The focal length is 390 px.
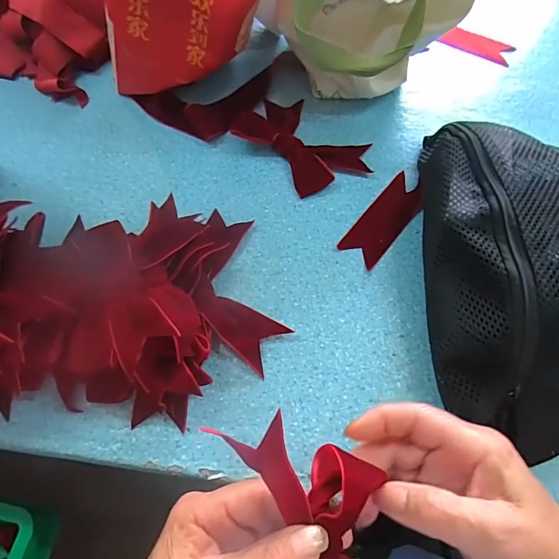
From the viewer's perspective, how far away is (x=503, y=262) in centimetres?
25.7

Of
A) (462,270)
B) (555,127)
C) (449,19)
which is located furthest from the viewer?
(555,127)

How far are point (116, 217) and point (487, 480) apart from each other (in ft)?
1.17

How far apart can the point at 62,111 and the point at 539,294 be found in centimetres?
48.9

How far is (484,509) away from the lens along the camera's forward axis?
0.627 feet

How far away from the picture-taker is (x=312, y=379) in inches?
12.00

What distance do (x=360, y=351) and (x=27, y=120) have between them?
1.408ft

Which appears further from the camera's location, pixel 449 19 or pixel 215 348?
pixel 449 19

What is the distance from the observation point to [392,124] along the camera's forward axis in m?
0.42

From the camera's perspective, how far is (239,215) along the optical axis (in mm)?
374

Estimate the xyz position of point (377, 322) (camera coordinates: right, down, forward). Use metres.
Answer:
(0.081, 0.035, 0.325)

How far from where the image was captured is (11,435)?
11.40 inches

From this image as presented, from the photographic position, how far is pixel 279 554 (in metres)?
0.18

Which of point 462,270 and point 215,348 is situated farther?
point 215,348

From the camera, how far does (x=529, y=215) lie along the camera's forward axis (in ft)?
0.88

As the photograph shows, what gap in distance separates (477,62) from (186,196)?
378mm

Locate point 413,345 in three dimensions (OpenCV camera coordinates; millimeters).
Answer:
(108, 53, 316)

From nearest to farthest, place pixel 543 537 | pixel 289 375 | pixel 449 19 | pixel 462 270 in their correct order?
pixel 543 537 → pixel 462 270 → pixel 289 375 → pixel 449 19

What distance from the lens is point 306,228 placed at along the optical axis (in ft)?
1.20

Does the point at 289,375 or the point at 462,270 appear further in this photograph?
the point at 289,375

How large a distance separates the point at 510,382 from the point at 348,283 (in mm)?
140

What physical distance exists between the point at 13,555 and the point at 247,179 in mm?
443

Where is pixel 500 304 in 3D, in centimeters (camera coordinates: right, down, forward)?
(14.2, 1.6, 25.4)
